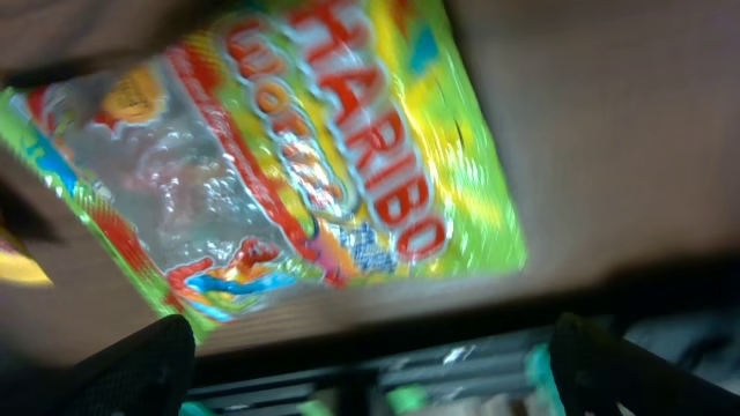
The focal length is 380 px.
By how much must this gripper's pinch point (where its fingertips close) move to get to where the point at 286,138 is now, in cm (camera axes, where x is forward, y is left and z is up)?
(3.1, 2.7, 5.8)

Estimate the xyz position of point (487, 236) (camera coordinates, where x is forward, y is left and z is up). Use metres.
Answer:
(0.156, -0.050, -0.012)

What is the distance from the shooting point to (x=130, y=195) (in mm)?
145

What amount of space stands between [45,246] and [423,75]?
22.0 cm

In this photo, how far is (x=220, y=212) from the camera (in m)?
0.146

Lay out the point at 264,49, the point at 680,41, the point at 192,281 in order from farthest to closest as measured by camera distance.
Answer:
the point at 192,281 > the point at 680,41 > the point at 264,49

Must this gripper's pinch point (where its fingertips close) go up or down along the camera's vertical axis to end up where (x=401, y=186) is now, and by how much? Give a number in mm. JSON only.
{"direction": "up", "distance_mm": 42}

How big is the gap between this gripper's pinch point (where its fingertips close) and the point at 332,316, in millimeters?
139

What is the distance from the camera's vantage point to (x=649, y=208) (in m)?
0.176

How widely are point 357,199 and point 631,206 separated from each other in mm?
133

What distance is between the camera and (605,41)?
136mm

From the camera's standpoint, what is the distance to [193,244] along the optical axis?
15.9cm

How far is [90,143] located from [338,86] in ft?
0.299

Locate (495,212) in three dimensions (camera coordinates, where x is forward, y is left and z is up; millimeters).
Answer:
(148, -51, -2)

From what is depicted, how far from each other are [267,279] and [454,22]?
133 millimetres

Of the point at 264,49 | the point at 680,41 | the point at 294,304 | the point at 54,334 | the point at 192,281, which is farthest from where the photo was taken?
the point at 54,334

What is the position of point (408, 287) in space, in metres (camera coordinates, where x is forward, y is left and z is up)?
(0.212, -0.024, -0.046)

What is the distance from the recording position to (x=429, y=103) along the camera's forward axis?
0.127 meters

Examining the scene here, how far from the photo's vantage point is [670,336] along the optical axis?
18.3cm

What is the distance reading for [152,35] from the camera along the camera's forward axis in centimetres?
14.0

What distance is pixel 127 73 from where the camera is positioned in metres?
0.119

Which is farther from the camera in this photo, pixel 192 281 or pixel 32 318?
pixel 32 318

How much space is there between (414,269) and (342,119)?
0.250 feet

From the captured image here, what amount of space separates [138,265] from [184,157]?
0.077 meters

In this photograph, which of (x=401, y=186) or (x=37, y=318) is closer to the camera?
(x=401, y=186)

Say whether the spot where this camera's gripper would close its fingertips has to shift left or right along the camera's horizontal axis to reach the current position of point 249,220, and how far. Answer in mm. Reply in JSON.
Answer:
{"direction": "left", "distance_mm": 46}

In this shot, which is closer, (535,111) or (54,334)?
(535,111)
